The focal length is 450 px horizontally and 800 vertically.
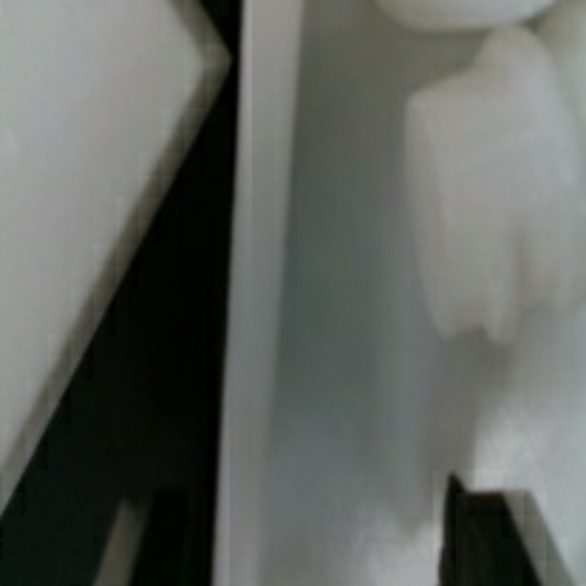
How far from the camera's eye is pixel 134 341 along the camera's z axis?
0.298 ft

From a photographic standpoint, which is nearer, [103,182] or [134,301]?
[103,182]

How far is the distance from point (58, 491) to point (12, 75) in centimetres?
6.0

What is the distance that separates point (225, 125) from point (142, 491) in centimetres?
4.9

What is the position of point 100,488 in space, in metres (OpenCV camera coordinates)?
(-0.041, 0.023, 0.096)

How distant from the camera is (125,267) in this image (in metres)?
0.086

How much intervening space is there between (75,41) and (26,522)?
70 millimetres

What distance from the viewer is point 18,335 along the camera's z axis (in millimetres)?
58

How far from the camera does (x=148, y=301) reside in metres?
0.090

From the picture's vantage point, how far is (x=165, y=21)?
0.171 ft

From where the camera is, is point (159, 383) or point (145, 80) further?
point (159, 383)

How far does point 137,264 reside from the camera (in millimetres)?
89

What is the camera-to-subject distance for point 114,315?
90mm

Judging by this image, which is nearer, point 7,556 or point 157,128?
point 157,128

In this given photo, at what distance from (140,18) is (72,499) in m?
0.068

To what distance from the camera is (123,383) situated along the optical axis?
9.2 centimetres

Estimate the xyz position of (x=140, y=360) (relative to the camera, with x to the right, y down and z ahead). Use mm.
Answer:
(-31, 8, 92)

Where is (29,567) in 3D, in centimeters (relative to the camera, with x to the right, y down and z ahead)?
(-5.7, 3.3, 9.9)

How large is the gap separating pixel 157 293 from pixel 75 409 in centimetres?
2.2

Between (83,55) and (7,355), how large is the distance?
0.081ft

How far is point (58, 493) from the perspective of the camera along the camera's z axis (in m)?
0.096
